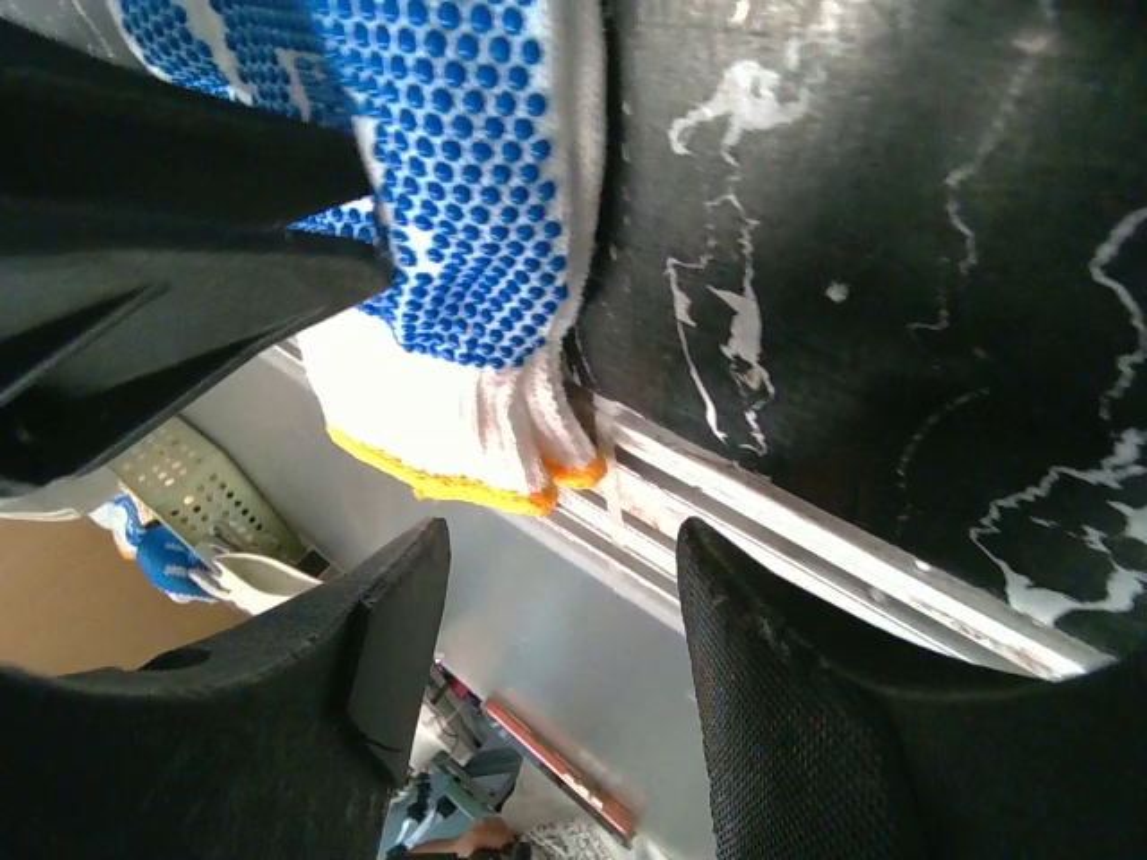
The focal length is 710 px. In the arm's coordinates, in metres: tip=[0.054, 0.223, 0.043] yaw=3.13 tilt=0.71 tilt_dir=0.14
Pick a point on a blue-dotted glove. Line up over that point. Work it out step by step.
Blue-dotted glove: at (468, 99)
Spot straight below the gripper: (656, 434)
Error right in the image ≈ -0.027 m
Error up in the image ≈ 0.080 m
Image right, in the arm's axes = (cos(yaw), sin(yaw)) = (cos(3.13), sin(3.13)) = (-1.000, 0.012)
Image up, in the arm's axes = (-sin(yaw), cos(yaw)) = (-0.012, -1.000)
Move = error right · image right + error up · image up = -0.027 · (-1.000, 0.012) + 0.080 · (-0.012, -1.000) = (0.026, -0.080) m
New position = tip + move = (0.054, 0.223) + (0.026, -0.080) = (0.080, 0.143) m
Distance to move = √(0.026² + (-0.080)²) = 0.084 m
Already lined up (within 0.02 m)? 0.084 ≥ 0.02, so no
